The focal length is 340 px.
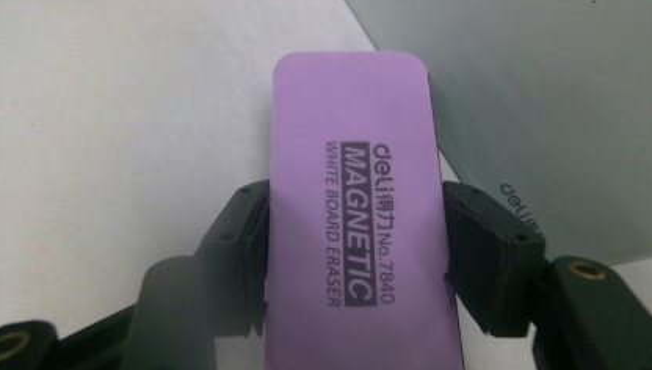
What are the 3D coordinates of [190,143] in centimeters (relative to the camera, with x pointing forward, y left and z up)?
(13.0, 5.2, 1.6)

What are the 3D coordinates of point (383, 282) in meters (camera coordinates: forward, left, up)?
(0.090, -0.015, -0.026)

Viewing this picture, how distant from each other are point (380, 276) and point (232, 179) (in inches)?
2.59

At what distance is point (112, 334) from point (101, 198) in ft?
0.26

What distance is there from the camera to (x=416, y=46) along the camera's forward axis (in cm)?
12.8

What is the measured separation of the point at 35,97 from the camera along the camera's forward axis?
13.4 centimetres

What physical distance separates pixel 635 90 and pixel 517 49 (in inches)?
1.20

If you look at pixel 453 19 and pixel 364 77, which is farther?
pixel 453 19

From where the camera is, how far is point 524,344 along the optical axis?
0.11 meters

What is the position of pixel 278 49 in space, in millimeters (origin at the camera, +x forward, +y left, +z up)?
(144, 20, 57)

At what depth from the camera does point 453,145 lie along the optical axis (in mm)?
127

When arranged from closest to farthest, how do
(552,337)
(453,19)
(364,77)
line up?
(552,337) → (364,77) → (453,19)

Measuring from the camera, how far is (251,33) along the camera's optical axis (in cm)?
14.6

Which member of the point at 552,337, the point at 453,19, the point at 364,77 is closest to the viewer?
the point at 552,337

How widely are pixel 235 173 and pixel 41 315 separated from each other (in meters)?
0.08

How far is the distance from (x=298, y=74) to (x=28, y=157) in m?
0.11

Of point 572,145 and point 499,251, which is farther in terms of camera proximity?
point 572,145

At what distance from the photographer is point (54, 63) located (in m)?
0.14

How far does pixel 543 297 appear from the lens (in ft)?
0.21

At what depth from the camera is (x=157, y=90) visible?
13.6cm

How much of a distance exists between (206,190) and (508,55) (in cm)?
10.9

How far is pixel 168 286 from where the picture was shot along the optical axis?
0.06 m

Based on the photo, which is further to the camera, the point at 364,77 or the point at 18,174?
the point at 18,174
